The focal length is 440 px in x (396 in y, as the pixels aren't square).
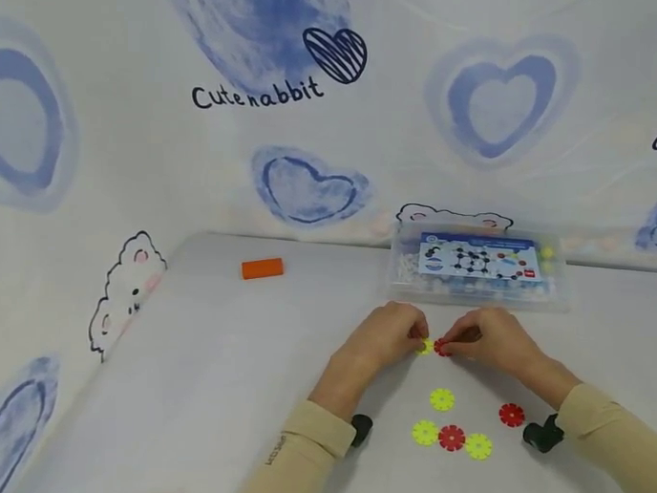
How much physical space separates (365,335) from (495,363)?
168 mm

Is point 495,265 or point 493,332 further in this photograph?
point 495,265

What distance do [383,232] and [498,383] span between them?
34.1 cm

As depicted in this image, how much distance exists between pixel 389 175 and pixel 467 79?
0.213 meters

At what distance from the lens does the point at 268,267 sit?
0.747m

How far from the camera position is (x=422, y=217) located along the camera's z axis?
72.9cm

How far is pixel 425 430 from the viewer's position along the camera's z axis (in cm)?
53.1

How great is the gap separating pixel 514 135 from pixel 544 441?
1.350 feet

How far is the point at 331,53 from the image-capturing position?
19.47 inches

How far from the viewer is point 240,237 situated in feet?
2.634

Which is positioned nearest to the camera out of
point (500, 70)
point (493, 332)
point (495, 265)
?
point (500, 70)

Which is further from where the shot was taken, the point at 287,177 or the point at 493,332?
the point at 287,177

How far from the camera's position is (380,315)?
21.29 inches

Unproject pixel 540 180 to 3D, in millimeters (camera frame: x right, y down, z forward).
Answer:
(307, -108, 598)

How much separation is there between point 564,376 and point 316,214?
456 millimetres

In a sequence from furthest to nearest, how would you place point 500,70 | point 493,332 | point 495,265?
point 495,265, point 493,332, point 500,70

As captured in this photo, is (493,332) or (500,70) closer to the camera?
(500,70)

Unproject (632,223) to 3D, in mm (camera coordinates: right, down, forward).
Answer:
(495, -41, 640)

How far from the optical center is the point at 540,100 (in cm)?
50.2

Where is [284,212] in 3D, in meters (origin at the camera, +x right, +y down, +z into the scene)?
(-0.068, -0.063, 0.756)

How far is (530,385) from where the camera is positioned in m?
0.473

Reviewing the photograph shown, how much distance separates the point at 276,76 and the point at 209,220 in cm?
32.3

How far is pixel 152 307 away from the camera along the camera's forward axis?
72.5cm
